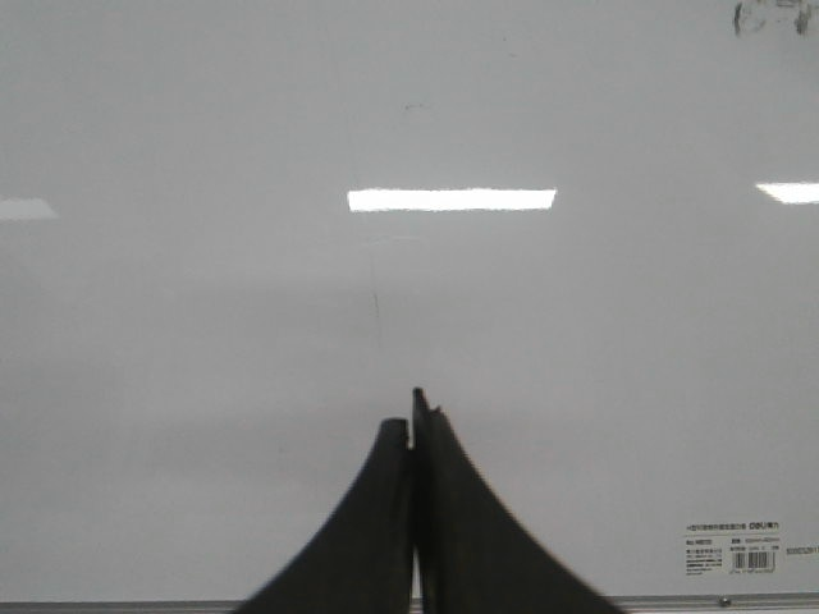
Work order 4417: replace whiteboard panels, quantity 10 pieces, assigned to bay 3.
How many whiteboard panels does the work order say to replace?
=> 10 pieces
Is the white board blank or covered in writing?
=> It is mostly blank, with just a few faint marks and smudges.
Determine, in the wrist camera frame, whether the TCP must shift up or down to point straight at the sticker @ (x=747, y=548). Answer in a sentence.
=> Seen from the hand camera, aiming at the sticker @ (x=747, y=548) calls for a shift down.
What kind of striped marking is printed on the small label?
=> a barcode
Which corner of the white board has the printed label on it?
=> the lower right corner
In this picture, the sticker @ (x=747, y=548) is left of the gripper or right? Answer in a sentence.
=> For alignment with the sticker @ (x=747, y=548), the direction of travel is right.
